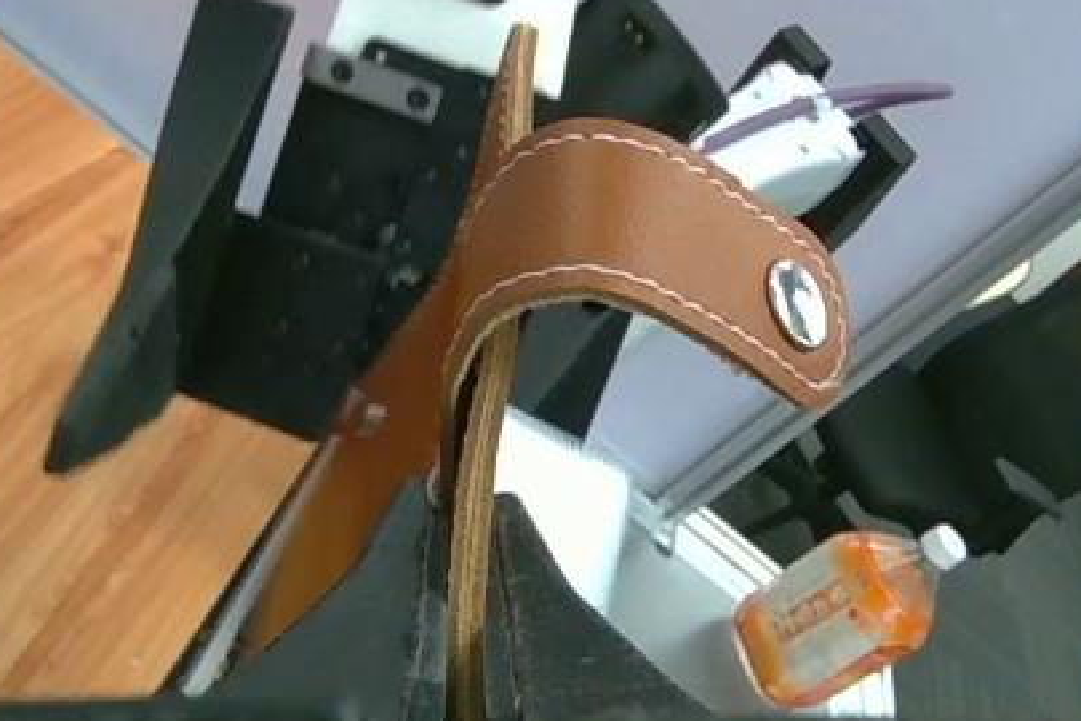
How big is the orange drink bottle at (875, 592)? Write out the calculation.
Real span: about 19.8 cm
Endpoints: (749, 663), (963, 543)
Span in pixels = sqrt((963 - 749)^2 + (663 - 543)^2) = 245 px
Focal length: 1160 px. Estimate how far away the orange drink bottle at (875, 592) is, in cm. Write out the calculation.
Distance from the camera = focal length * real span / span in pixels = 1160 * 19.8 / 245 = 93.7 cm
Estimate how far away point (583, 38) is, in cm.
34.2
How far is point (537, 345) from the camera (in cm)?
24.5
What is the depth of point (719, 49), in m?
0.838
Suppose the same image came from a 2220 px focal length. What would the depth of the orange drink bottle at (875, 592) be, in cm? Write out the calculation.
Distance from the camera = focal length * real span / span in pixels = 2220 * 19.8 / 245 = 179.4 cm
